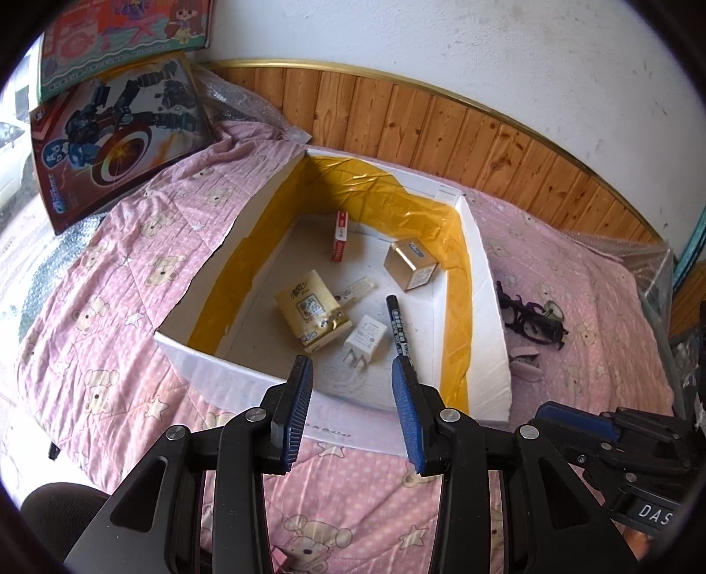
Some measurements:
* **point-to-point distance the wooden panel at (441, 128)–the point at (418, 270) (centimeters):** 45.7
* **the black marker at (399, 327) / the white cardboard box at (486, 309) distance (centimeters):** 11.5
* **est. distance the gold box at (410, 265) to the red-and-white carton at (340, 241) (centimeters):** 9.2
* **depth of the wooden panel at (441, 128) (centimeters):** 54.9
